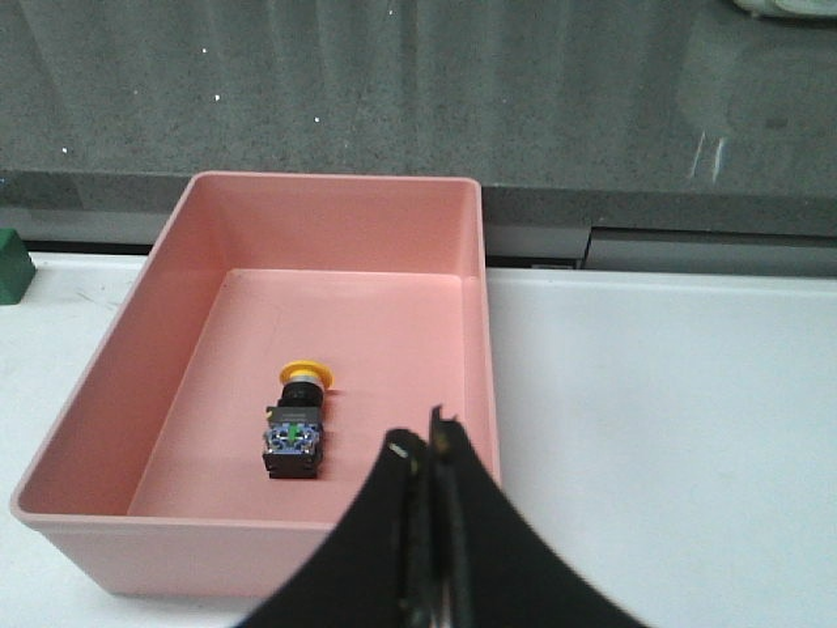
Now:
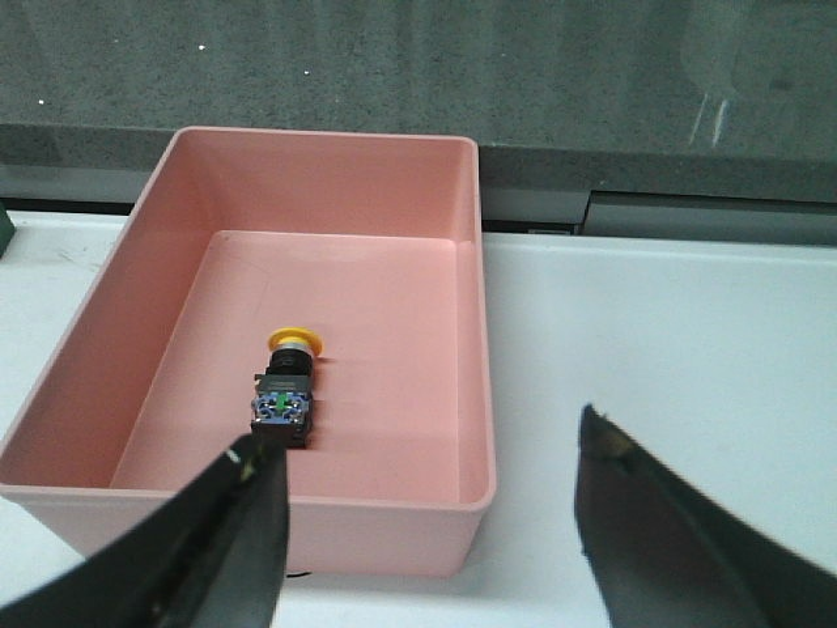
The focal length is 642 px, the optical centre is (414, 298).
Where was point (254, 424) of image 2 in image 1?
[266, 455]
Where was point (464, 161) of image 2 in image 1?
[469, 200]
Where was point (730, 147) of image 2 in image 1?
[726, 184]
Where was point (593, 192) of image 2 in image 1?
[593, 229]
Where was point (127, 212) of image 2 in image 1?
[146, 253]
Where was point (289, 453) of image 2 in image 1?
[301, 483]
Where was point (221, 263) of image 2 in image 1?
[234, 301]
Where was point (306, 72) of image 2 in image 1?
[317, 119]
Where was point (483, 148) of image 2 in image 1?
[486, 188]
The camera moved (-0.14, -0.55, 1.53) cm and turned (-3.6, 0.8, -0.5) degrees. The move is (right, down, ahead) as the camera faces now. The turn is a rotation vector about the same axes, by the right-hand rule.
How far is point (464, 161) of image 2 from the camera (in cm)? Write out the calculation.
Match in image 1: (469, 200)
Lens distortion: small
With the camera's turn undone = (469, 200) rotated by (3.6, -0.8, 0.5) degrees = (462, 159)
Disparity in x = 462 − 464 = -2 px, too small to triangulate
Depth by eye ≈ 52.2 cm
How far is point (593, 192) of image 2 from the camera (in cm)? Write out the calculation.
Match in image 1: (593, 229)
Lens distortion: small
With the camera's turn undone = (593, 229) rotated by (3.6, -0.8, 0.5) degrees = (586, 190)
Disparity in x = 586 − 593 = -7 px, too small to triangulate
Depth by eye ≈ 56.4 cm
